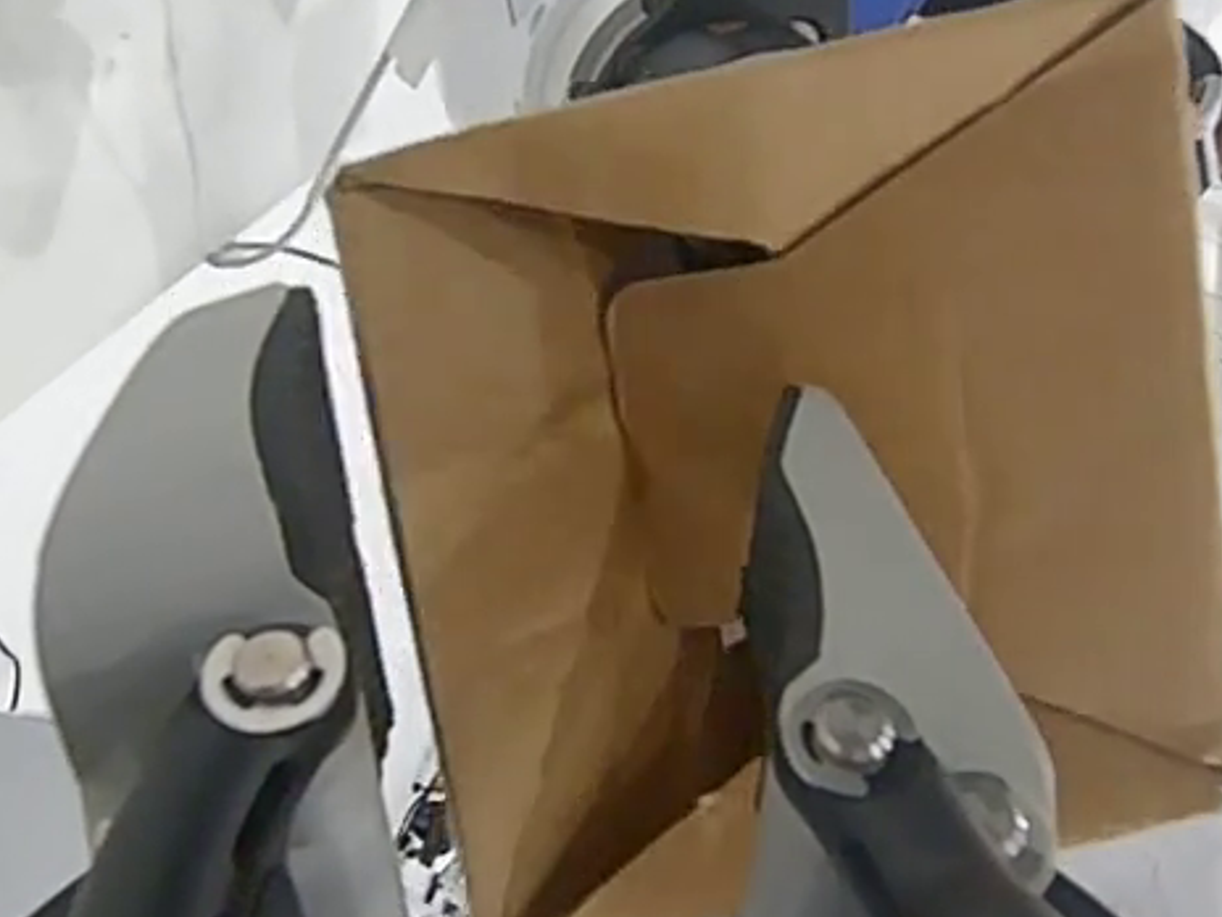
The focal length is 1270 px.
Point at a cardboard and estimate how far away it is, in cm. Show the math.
Pixel: (946, 227)
Endpoints: (400, 552), (1211, 390)
Size in pixels = √((1211 - 400)² + (552 - 390)²) = 827 px
True size ≈ 7.6 cm
Depth = focal length × true size / size in pixels = 1270 × 7.6 / 827 = 11.7 cm
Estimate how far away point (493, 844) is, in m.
0.125
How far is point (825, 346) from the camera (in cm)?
12.5
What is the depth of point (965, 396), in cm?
12.0
